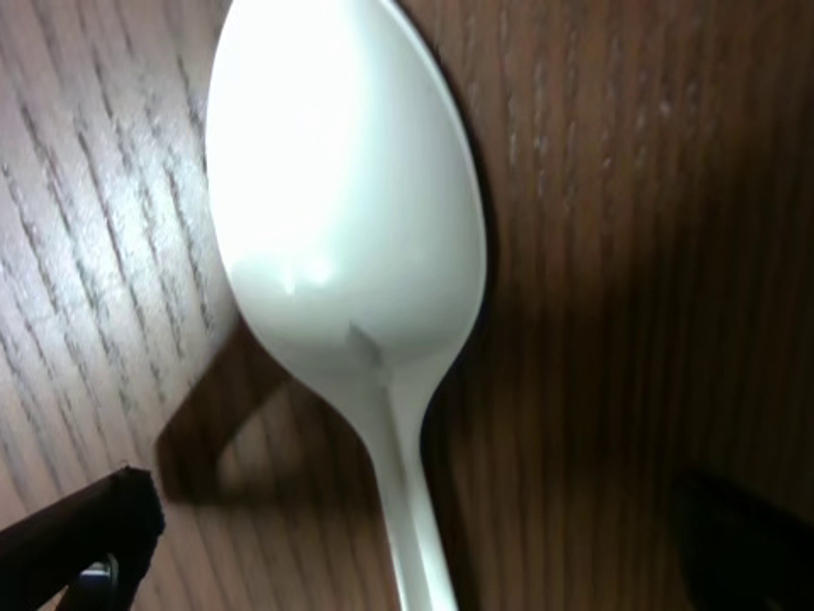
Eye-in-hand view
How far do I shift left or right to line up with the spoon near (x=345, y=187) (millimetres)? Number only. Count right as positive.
-8
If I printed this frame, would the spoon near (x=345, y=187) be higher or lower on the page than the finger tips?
higher
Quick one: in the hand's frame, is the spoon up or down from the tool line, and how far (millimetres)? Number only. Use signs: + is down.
-54
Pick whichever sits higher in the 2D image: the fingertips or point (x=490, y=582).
the fingertips
